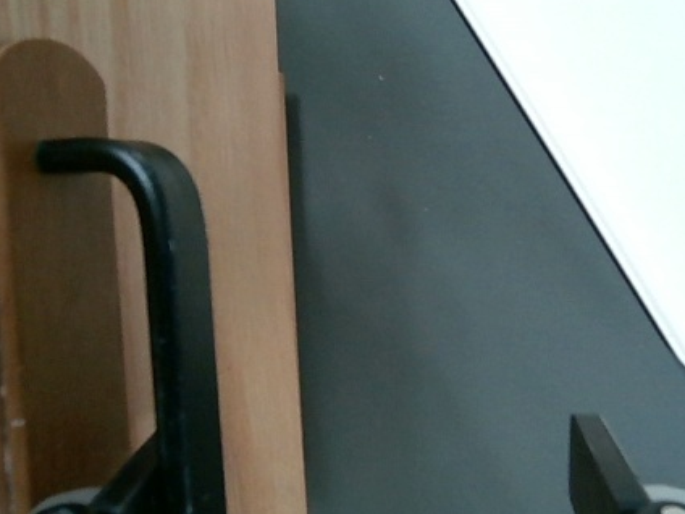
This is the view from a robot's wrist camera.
Operator: Range to pixel (638, 25)? Use centimeters.
Robot: 31.5 centimetres.
Operator: Need depth of pixel (364, 456) from the camera. Use centimeters.
Robot: 42.7 centimetres.
Operator: How far does pixel (249, 293) lie from the point of view of this shot? Use centimeters.
Robot: 21.6 centimetres.
